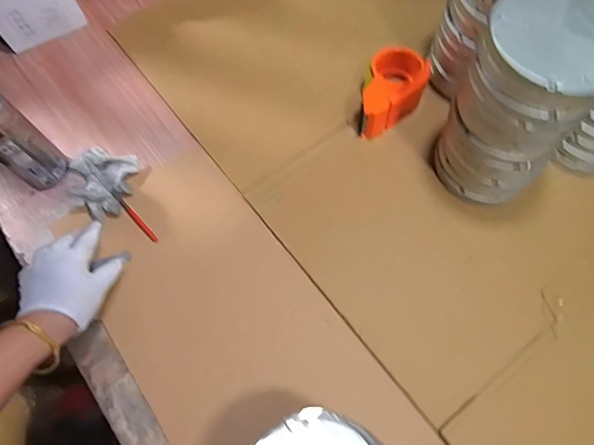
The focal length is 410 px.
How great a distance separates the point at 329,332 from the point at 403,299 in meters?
0.105

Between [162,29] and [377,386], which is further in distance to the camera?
[162,29]

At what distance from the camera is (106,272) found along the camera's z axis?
498mm

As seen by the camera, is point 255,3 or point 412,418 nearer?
point 412,418

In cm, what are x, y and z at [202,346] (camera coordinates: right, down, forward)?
(-12.2, 16.0, 53.0)

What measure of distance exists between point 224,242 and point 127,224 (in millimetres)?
134

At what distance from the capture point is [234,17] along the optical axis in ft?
2.348

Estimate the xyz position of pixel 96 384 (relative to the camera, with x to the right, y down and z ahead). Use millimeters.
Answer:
(-247, 200, 511)

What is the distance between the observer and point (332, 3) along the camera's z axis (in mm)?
740

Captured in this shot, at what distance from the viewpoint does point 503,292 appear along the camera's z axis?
0.517m

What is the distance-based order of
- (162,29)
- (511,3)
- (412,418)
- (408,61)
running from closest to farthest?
(511,3) → (412,418) → (408,61) → (162,29)

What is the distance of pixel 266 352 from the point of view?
0.520 m

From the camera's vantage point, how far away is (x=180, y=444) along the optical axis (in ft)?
1.556

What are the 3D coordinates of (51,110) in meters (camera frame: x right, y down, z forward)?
(-0.384, -0.175, 0.673)

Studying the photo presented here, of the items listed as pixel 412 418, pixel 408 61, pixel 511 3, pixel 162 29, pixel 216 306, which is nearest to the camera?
pixel 511 3

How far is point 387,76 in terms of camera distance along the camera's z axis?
0.602 m

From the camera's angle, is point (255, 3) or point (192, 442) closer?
point (192, 442)

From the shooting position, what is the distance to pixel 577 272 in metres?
0.526

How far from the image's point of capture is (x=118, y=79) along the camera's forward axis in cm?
68.1

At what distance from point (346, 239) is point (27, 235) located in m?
0.438

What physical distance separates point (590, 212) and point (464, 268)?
0.669ft

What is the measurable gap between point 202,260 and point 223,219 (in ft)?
0.210

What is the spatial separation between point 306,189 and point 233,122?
15.7 cm
